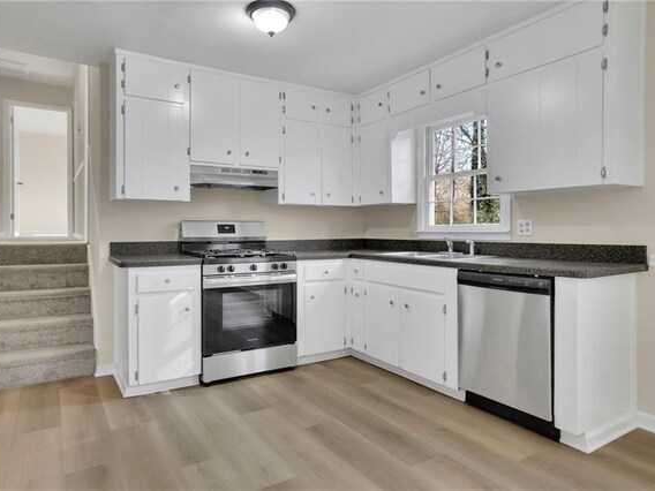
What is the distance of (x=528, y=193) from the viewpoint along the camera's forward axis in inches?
117

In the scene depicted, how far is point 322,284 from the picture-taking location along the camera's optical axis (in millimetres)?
3830

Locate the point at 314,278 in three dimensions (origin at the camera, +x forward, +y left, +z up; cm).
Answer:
(379, 12, -28)

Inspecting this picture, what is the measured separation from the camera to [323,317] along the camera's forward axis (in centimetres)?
384

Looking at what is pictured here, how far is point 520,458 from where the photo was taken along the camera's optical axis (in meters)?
2.23

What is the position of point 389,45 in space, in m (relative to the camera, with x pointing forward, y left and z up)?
(3.24, -0.45, 1.48)

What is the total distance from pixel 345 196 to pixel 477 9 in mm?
2078

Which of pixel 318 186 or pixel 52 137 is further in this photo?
pixel 52 137

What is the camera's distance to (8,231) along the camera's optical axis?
6470 millimetres

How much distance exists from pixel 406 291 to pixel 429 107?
4.93 feet

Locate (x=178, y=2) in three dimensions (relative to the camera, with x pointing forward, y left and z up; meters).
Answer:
(2.61, 0.90, 1.46)

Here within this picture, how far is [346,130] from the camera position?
4406 mm

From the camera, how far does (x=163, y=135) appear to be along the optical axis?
3.44m

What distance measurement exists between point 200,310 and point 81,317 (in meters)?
1.24

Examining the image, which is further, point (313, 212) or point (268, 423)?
point (313, 212)

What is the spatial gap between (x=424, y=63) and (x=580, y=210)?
167 centimetres

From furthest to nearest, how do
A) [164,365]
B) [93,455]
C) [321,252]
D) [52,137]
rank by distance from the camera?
[52,137], [321,252], [164,365], [93,455]

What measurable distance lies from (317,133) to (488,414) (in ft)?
9.24

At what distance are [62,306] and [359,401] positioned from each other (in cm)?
273

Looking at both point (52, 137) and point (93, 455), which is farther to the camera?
point (52, 137)

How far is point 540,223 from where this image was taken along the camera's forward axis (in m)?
3.09

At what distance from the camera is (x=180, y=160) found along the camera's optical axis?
3.51 metres

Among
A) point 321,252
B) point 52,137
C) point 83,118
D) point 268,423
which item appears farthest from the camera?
point 52,137
